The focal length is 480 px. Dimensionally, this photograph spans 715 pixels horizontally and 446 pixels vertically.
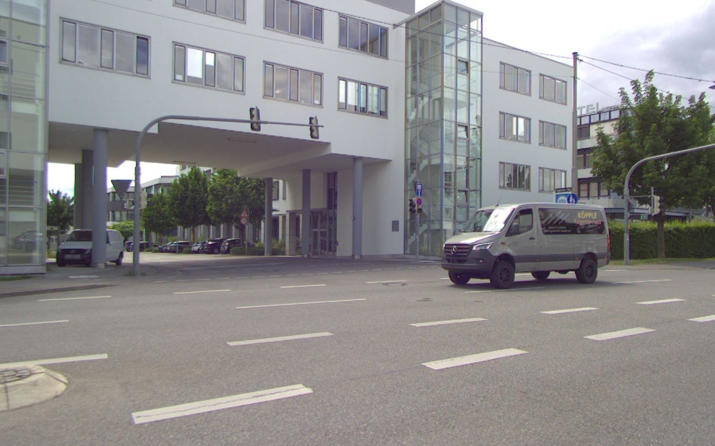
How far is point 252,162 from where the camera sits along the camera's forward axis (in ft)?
123

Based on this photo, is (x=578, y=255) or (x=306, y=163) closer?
(x=578, y=255)

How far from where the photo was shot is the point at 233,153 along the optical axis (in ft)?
114

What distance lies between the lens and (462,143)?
34372mm

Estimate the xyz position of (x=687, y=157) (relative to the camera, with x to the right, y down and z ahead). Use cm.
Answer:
(1800, -346, 2714)

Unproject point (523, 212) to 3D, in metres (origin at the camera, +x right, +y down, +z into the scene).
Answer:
(4.88, -0.29, 14.41)

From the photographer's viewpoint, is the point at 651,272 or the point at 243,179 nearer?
the point at 651,272

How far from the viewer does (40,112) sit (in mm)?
17030

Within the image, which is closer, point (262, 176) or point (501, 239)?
point (501, 239)

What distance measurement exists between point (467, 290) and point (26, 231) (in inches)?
663

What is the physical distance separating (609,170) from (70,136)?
29956mm

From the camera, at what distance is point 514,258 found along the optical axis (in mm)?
14018

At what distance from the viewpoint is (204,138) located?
2859 centimetres

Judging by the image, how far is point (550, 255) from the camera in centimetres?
1487

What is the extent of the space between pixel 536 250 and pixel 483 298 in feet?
17.0

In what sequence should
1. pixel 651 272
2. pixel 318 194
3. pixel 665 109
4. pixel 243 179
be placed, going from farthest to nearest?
1. pixel 243 179
2. pixel 318 194
3. pixel 665 109
4. pixel 651 272

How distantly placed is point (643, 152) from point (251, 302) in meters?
22.7

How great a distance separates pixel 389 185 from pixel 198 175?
33.8 m

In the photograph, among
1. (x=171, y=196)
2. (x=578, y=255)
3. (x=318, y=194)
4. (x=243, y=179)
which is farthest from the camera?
(x=171, y=196)

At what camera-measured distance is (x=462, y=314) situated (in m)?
8.04

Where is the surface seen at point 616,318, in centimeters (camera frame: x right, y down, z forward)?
(411, 146, 783)

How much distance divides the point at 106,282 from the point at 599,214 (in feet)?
50.3

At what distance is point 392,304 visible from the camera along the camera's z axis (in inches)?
365
